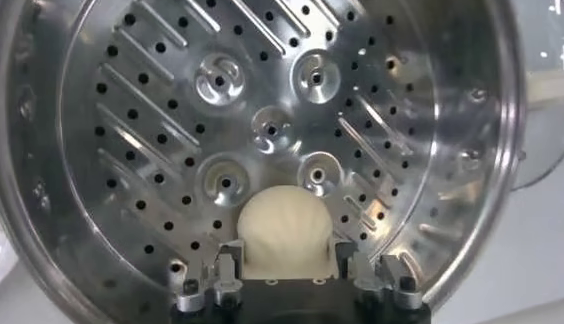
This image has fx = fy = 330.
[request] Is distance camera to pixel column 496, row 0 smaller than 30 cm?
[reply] yep
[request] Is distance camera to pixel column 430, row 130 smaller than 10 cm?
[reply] nope
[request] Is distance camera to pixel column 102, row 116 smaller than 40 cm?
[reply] yep
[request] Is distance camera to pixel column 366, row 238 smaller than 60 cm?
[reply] yep
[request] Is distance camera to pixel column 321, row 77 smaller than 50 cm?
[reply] yep
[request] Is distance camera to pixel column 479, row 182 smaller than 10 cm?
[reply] nope
